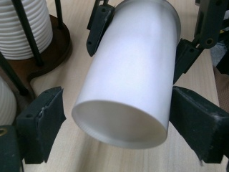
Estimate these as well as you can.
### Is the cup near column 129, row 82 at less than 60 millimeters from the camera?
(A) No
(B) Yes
A

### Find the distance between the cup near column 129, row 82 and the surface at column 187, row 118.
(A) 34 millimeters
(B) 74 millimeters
A

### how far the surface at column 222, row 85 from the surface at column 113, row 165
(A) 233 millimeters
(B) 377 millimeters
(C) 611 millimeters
A

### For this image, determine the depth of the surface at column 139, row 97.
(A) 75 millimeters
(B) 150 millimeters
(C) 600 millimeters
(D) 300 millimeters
A

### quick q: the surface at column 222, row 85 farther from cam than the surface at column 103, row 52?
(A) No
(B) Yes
B

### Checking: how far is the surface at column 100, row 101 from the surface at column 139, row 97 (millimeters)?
18 millimeters.

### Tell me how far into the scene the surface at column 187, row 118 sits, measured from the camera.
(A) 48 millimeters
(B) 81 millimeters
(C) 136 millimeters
B

